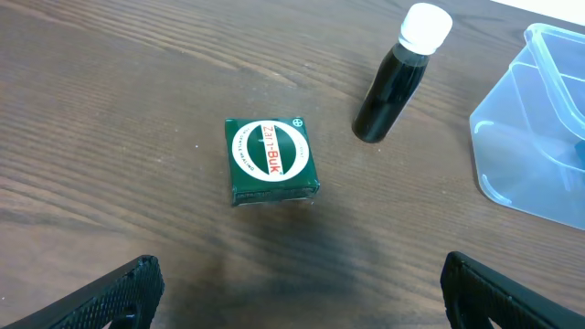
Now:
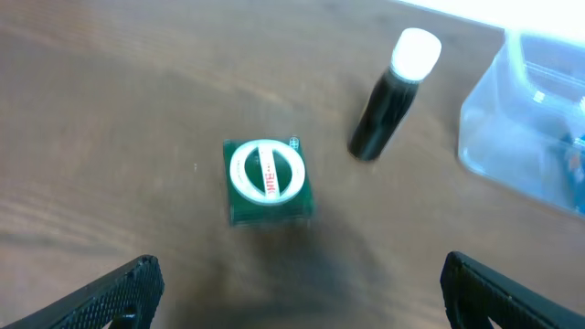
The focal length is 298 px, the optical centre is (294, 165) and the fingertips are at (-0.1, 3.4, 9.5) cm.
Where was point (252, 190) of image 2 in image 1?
[255, 168]
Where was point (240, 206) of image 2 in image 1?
[242, 186]
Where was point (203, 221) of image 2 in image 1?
[204, 201]
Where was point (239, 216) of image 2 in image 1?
[240, 195]
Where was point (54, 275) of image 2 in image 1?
[55, 254]
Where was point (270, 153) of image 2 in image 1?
[273, 131]
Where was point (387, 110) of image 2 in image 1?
[394, 86]
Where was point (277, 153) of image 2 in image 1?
[280, 131]
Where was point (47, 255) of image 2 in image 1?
[47, 234]
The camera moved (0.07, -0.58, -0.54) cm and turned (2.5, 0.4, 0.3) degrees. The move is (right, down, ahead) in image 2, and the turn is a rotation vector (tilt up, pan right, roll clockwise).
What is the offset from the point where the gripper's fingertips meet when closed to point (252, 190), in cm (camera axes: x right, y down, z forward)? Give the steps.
Same point in image 1: (255, 168)
Lens distortion: small
Corrected for the turn = (255, 168) rotated by (-2.5, -0.4, -0.3) degrees = (253, 181)
Shift in y = 181 - 190 = -9 px, too small to triangulate
Depth by eye ≈ 21.0 cm
Right of the camera = (x - centre x) × depth / focal length = (252 - 294) × 21.0 / 298 = -3.0 cm
Down from the camera = (y - centre y) × depth / focal length = (190 - 165) × 21.0 / 298 = 1.8 cm
From the fingertips = (right, down, depth) - fingertips = (-3.0, 1.8, 21.0) - (-0.1, 3.4, 9.5) = (-2.9, -1.6, 11.5) cm
If I closed now, would that point be between the fingertips? no
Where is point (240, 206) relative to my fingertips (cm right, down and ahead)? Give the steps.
Same point in image 1: (242, 186)
Lens distortion: small
Corrected for the turn = (242, 186) rotated by (-2.5, -0.4, -0.3) degrees = (240, 199)
Shift in y = 199 - 206 = -7 px, too small to triangulate
Depth by eye ≈ 20.4 cm
Right of the camera = (x - centre x) × depth / focal length = (240 - 294) × 20.4 / 298 = -3.7 cm
Down from the camera = (y - centre y) × depth / focal length = (206 - 165) × 20.4 / 298 = 2.8 cm
From the fingertips = (right, down, depth) - fingertips = (-3.7, 2.8, 20.4) - (-0.1, 3.4, 9.5) = (-3.6, -0.6, 10.9) cm
If I closed now, would that point be between the fingertips? no
